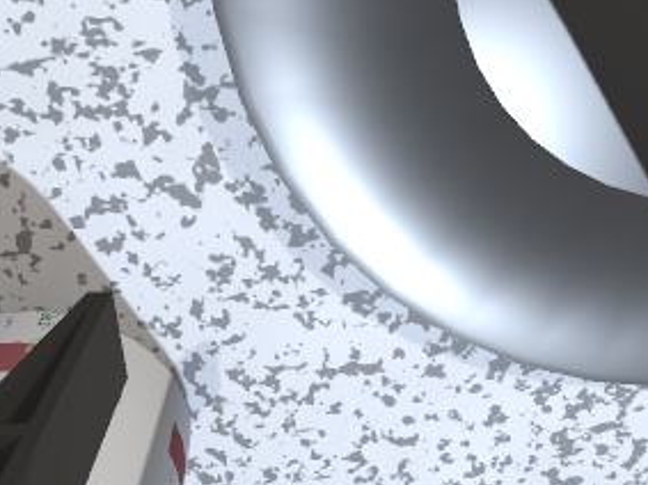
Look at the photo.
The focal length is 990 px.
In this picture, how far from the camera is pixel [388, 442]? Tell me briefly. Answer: Roughly 28.4 centimeters from the viewpoint.
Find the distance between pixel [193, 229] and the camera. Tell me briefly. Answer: Somewhere near 24.7 centimeters.
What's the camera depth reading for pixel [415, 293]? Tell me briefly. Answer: 24.0 centimeters or so.
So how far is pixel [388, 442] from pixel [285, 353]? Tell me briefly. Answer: Roughly 4.3 centimeters in a straight line.
